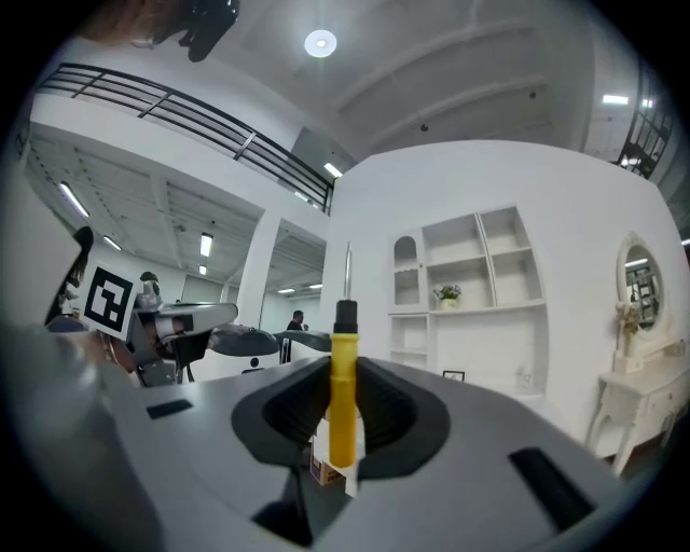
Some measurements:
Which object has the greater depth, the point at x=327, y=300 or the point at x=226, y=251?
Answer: the point at x=226, y=251
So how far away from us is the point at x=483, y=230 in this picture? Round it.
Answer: 0.8 m
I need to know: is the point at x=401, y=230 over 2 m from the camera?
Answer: no
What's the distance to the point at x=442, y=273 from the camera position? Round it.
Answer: 1.1 m
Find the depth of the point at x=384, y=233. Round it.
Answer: 1.7 m
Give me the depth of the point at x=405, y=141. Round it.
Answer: 3.7 m
